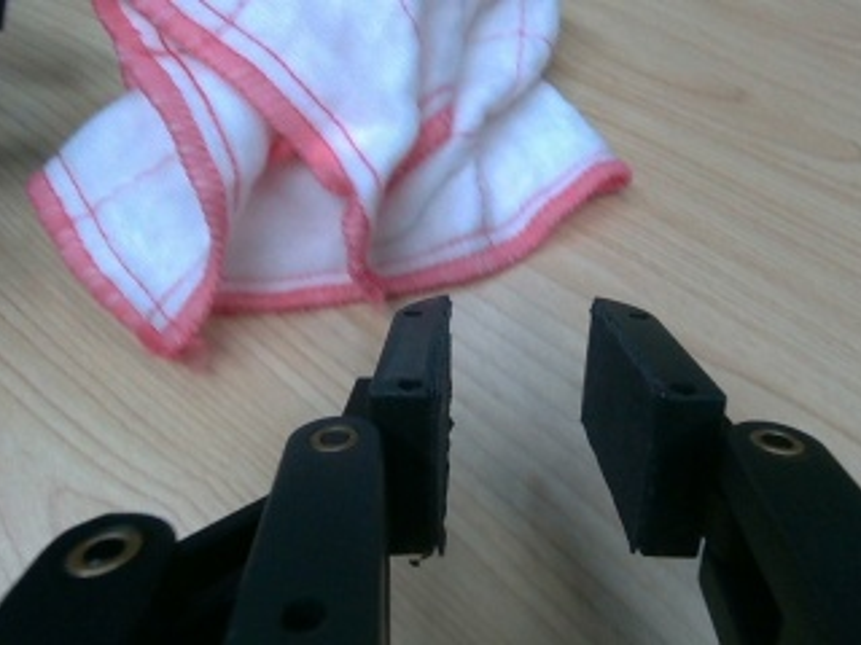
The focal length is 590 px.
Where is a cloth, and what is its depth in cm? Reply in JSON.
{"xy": [337, 154], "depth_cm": 14.1}
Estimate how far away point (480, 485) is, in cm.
13.0
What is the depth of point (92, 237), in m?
0.14
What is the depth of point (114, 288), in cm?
13.8
